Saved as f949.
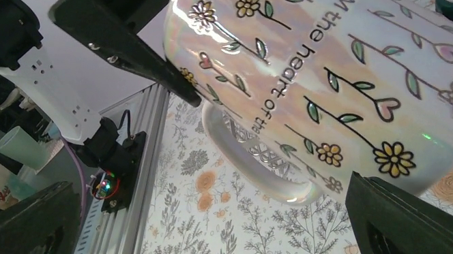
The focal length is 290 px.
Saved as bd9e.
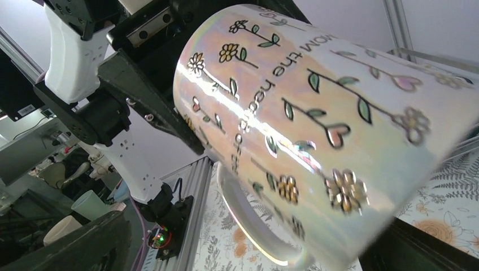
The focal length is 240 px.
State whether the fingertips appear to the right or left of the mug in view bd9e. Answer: left
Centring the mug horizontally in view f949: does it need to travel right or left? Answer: left
